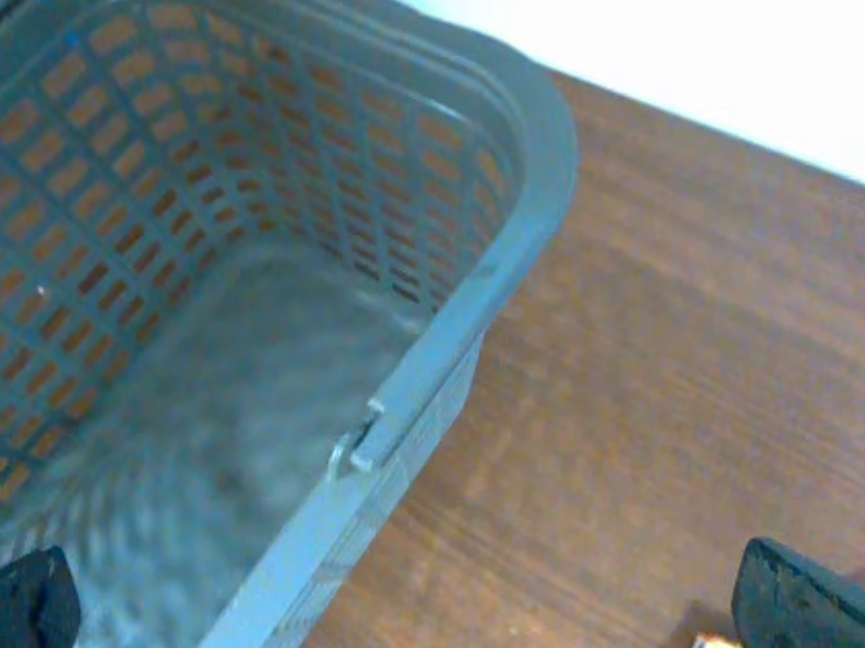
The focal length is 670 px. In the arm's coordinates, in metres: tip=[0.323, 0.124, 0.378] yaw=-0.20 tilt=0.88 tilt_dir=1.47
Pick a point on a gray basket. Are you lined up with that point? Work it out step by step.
Gray basket: pixel (135, 279)
Where the gripper would land if lowered vertically: (474, 629)
Offset right in the image ≈ -0.232 m
Offset up in the image ≈ 0.227 m
Image right, in the arm's axes = (cos(yaw), sin(yaw)) = (cos(-0.20), sin(-0.20)) = (0.980, -0.199)
Image up, in the arm's axes = (-sin(yaw), cos(yaw)) = (0.199, 0.980)
Move = offset right * image right + offset up * image up = -0.232 * (0.980, -0.199) + 0.227 * (0.199, 0.980) = (-0.182, 0.269) m
Target = tip + move = (0.323, 0.124) + (-0.182, 0.269) = (0.141, 0.393) m
Length of the move = sqrt((-0.182)^2 + 0.269^2) = 0.325 m
Lined up (within 0.02 m)? 0.325 >= 0.02, so no
